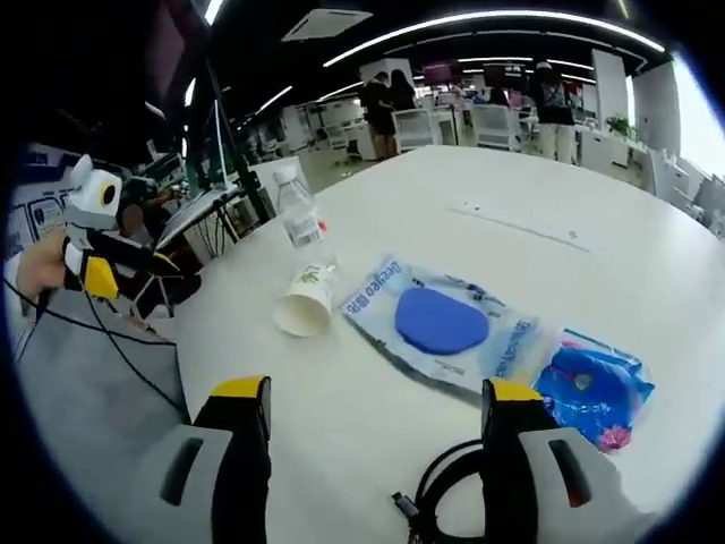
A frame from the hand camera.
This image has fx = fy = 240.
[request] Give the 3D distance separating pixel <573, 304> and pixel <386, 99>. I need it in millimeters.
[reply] 3517
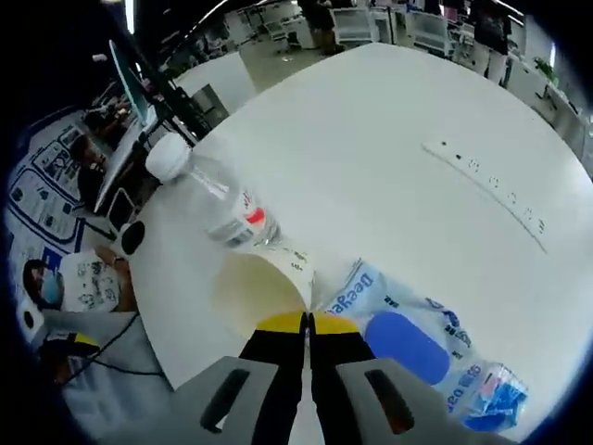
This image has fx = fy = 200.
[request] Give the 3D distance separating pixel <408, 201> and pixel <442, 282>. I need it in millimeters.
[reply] 106
